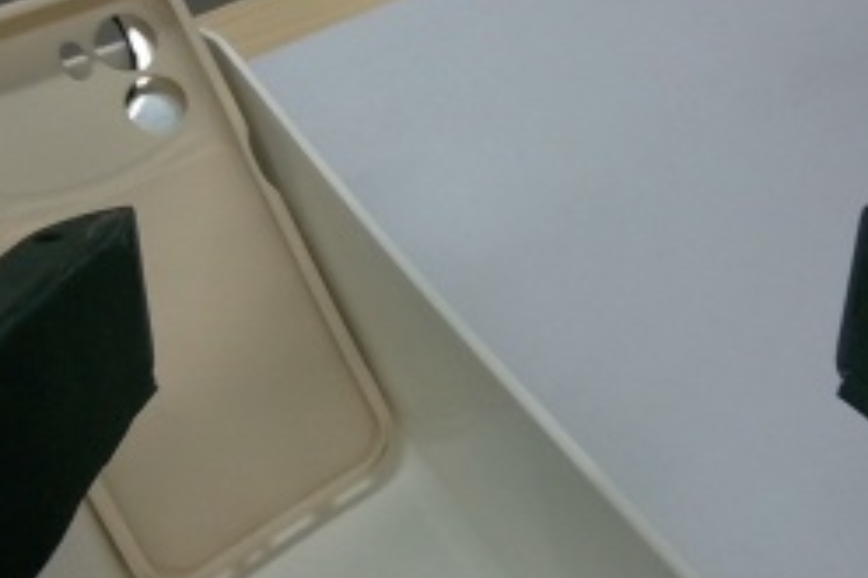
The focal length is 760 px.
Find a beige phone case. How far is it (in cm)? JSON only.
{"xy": [71, 117], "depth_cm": 22.1}
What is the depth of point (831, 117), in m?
0.348
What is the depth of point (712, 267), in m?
0.289
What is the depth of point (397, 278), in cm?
17.5
